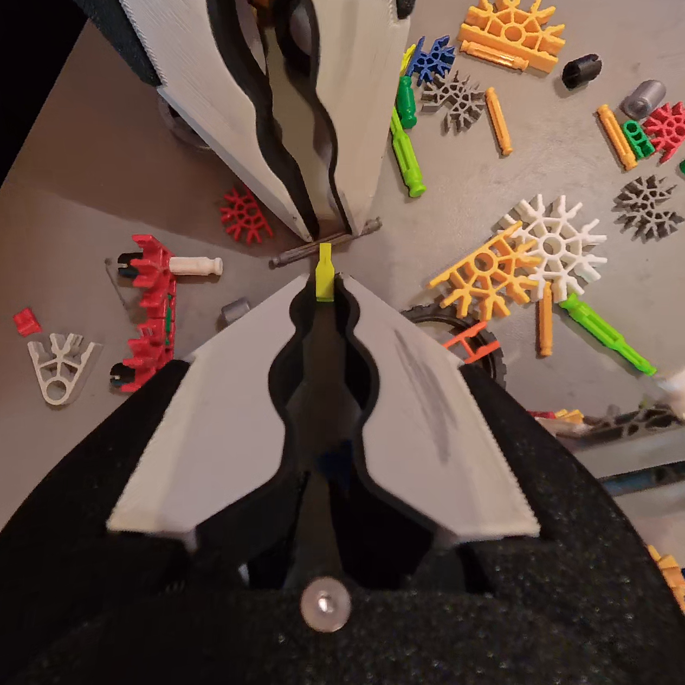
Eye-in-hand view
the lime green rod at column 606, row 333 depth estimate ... 15.0 cm
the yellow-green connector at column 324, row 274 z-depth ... 14.5 cm
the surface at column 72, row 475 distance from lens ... 7.0 cm
